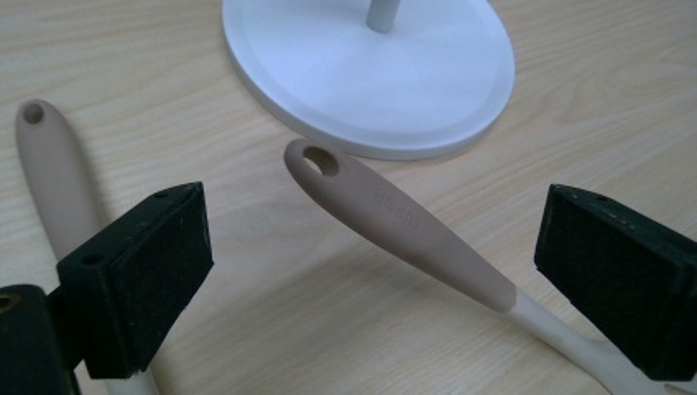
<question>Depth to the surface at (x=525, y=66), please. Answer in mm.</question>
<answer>282 millimeters</answer>
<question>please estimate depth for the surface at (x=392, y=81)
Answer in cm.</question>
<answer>23.2 centimeters</answer>
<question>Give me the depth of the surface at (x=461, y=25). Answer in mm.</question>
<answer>269 millimeters</answer>
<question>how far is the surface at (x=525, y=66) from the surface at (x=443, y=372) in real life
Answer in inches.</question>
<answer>9.4 inches</answer>
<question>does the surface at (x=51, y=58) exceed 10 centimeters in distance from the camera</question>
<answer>Yes</answer>
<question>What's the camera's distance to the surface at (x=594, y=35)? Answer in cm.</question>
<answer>32.1 centimeters</answer>
